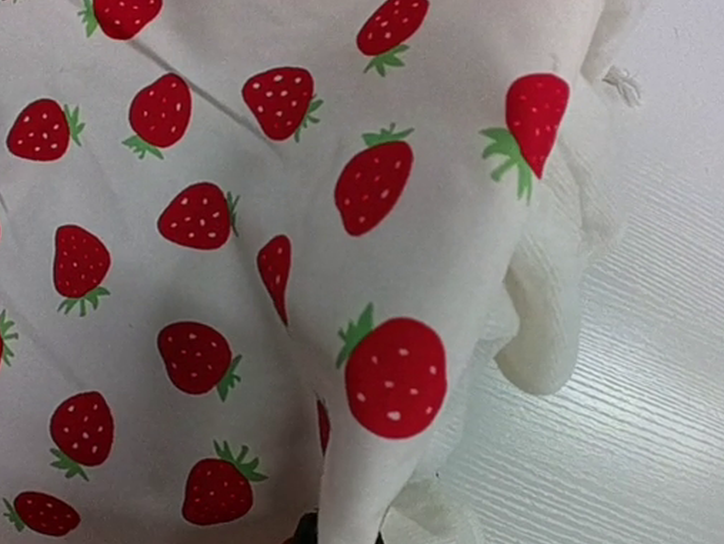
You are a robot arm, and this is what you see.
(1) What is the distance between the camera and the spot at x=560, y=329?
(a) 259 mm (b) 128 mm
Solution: a
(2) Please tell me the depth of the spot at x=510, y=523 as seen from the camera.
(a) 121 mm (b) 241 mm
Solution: b
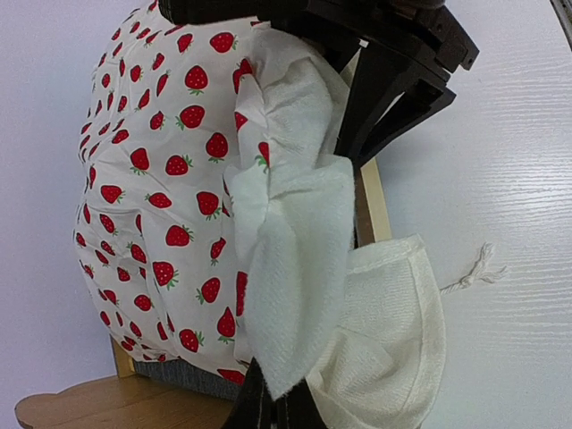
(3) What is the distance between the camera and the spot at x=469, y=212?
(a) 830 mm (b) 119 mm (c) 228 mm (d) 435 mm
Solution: c
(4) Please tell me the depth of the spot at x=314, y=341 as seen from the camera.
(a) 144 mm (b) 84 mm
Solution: b
